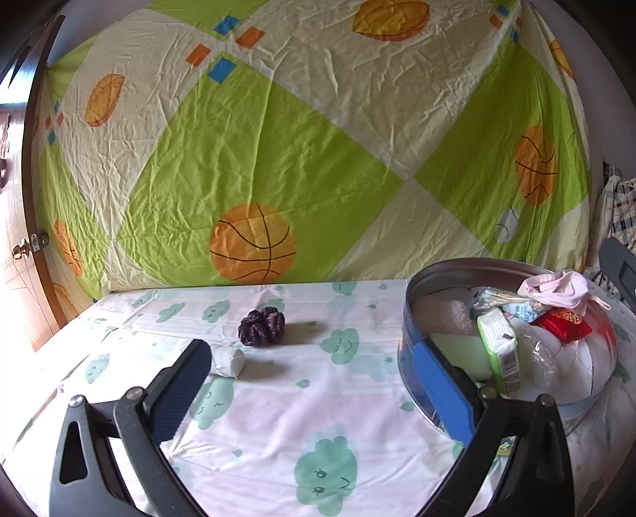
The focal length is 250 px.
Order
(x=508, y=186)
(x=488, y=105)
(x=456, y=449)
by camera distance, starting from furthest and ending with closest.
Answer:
(x=508, y=186) → (x=488, y=105) → (x=456, y=449)

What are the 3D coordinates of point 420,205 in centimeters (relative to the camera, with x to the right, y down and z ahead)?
(17.5, -10.6, 35.0)

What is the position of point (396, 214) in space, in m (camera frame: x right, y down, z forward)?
(0.134, -0.091, 0.357)

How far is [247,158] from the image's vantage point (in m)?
0.317

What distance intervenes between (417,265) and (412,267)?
1.1 cm

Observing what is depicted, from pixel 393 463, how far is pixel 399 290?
27.6 centimetres

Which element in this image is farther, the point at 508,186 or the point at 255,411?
the point at 508,186

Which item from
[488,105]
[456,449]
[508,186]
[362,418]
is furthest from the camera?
[508,186]

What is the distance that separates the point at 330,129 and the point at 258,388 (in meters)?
0.331

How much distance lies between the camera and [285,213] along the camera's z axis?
1.155ft

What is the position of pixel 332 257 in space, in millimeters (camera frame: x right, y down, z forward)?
(35, -24, 399)

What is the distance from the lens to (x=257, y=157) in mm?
316

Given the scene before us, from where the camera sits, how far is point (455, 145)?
29.3cm

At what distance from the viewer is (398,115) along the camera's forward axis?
280 mm

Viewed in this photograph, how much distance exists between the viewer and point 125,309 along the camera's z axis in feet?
1.297

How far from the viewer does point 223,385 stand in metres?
0.220

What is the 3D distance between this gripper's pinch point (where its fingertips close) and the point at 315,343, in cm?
15.5

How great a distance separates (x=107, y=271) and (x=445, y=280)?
26.87 inches

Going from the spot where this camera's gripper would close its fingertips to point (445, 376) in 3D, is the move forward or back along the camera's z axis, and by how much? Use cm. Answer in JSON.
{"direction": "back", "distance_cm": 5.3}

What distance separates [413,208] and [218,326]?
13.66 inches

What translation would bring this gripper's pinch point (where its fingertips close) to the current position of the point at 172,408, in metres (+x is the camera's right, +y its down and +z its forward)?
(-0.051, 0.015, -0.062)

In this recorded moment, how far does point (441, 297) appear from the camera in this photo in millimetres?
295

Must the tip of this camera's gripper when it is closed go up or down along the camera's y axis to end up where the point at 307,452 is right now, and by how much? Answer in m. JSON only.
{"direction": "down", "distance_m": 0.103}

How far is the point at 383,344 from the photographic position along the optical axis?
261 millimetres

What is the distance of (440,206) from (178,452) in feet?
1.536

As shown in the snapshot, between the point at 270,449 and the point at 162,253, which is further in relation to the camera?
the point at 162,253

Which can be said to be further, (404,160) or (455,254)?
(455,254)
